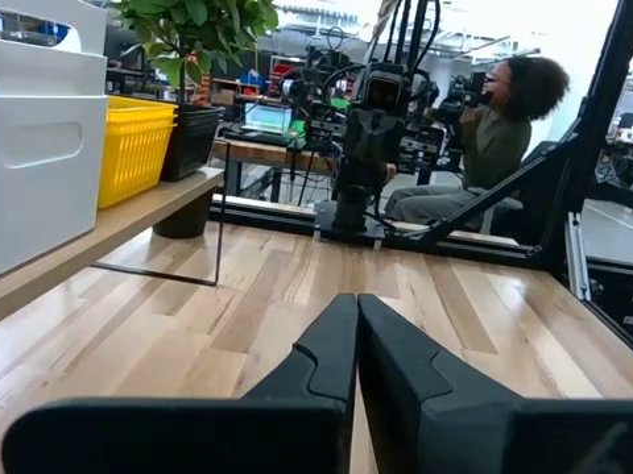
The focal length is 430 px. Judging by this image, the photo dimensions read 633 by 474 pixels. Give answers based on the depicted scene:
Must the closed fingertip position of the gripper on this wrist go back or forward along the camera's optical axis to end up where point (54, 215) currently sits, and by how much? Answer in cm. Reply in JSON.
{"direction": "forward", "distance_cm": 12.3}

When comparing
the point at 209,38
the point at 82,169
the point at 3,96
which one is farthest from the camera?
the point at 209,38

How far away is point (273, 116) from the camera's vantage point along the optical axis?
2.09 metres

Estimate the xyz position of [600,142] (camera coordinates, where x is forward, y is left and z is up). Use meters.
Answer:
(0.686, -0.464, 0.154)

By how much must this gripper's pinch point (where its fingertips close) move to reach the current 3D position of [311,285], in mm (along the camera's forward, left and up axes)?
(476, 18, -46)

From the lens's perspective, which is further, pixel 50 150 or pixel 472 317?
pixel 472 317

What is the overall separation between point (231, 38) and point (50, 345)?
0.42 meters

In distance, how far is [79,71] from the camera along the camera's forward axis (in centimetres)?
22.9

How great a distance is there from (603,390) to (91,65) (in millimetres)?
529

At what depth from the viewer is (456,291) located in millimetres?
623

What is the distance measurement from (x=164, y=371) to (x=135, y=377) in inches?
0.93

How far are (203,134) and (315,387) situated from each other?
1.351 ft

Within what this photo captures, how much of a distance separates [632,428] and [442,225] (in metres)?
0.75

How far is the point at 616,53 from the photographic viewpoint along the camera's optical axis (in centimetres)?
65.0

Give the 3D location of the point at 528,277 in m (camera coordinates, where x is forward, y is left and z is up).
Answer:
(0.724, -0.363, -0.069)

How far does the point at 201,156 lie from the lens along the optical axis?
1.485 feet

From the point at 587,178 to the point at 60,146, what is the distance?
2.497 ft

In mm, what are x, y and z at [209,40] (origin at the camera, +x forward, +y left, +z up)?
(548, 137, 252)

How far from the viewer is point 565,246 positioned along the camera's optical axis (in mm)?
727

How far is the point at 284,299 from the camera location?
0.53 m

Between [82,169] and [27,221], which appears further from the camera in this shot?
[82,169]

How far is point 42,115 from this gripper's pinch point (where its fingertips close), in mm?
189

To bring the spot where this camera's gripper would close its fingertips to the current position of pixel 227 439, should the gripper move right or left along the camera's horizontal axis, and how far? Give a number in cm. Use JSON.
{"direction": "left", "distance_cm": 1.9}

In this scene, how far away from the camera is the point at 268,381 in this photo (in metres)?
0.06

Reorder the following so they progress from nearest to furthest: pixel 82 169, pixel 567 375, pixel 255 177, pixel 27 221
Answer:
pixel 27 221 < pixel 82 169 < pixel 567 375 < pixel 255 177

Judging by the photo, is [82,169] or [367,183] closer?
[82,169]

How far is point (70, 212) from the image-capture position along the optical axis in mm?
247
